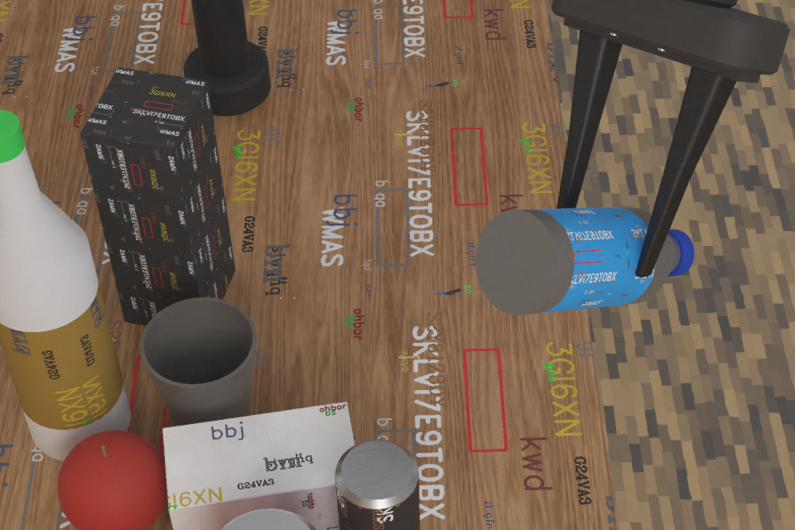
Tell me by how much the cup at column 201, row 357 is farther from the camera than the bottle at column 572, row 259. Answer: 12.2 inches
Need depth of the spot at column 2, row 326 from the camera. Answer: 39.8 inches
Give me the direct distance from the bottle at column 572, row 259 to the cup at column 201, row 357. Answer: 15.8 inches
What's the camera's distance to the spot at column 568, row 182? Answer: 35.4 inches
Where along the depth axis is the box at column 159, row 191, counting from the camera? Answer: 42.5 inches
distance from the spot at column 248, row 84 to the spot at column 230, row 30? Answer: 2.2 inches
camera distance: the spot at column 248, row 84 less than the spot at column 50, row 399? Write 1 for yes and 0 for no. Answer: 0
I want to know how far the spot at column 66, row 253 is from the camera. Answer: 38.7 inches
